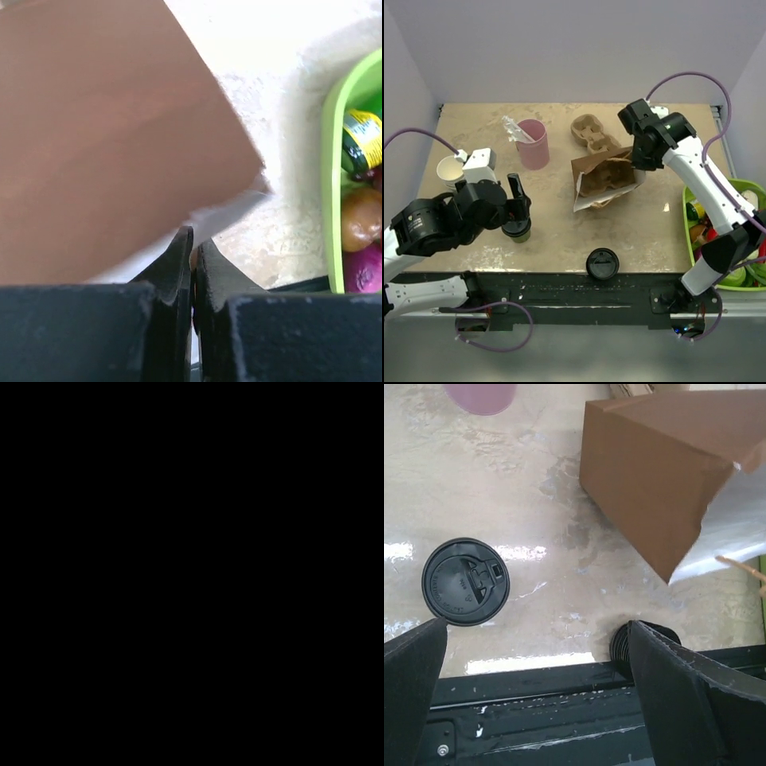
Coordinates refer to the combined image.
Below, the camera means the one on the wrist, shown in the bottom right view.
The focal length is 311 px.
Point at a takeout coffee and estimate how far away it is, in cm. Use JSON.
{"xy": [466, 582], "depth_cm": 31.0}
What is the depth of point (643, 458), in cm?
29.4
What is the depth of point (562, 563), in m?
0.47
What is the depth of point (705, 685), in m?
0.08
